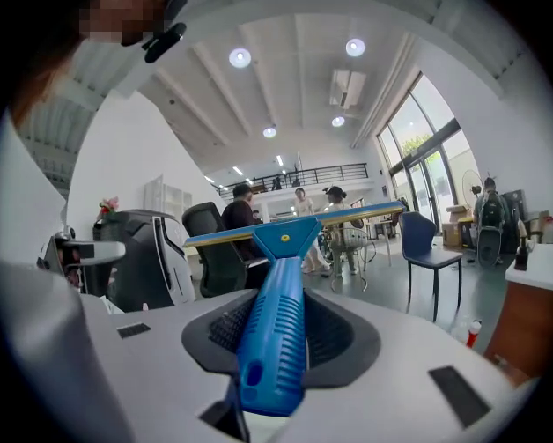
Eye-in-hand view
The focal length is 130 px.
depth check: the surface at 311,117 vs the surface at 287,152, which is farther
Options: the surface at 311,117 | the surface at 287,152
=> the surface at 287,152
What's the depth to the surface at 393,172?
Options: 730 centimetres | 433 centimetres
=> 433 centimetres
What depth would a depth sensor at the camera report for the surface at 236,195?
Options: 175 centimetres | 124 centimetres | 245 centimetres
=> 124 centimetres
quick q: the surface at 275,153 under 940 centimetres from the cam?
Options: No | Yes
=> Yes
Say the depth of the surface at 207,114.
Options: 258 centimetres | 464 centimetres
=> 464 centimetres
Not the pixel distance, the real one: how far is the surface at 236,195 from the surface at 311,117?
Options: 171 centimetres | 664 centimetres | 337 centimetres | 1311 centimetres
=> 664 centimetres
